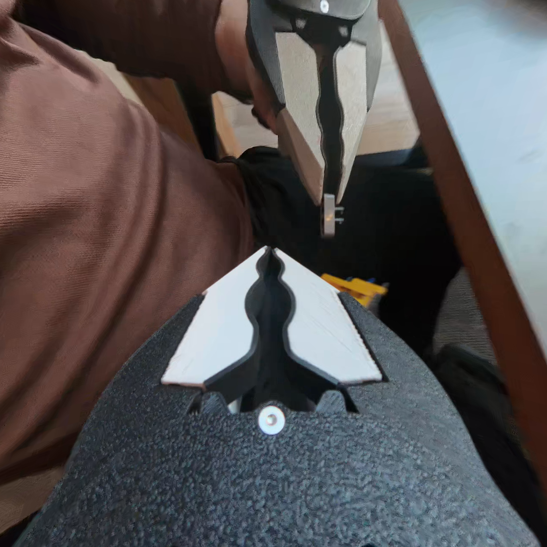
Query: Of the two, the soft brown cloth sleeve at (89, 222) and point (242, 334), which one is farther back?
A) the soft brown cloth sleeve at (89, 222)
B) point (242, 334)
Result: A
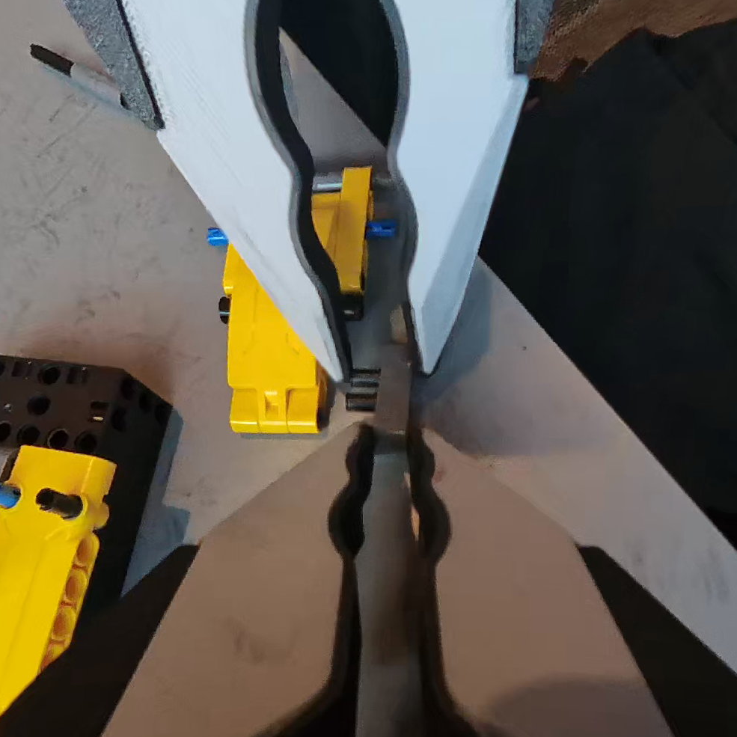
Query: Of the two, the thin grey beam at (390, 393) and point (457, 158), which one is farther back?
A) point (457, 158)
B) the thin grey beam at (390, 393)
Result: B
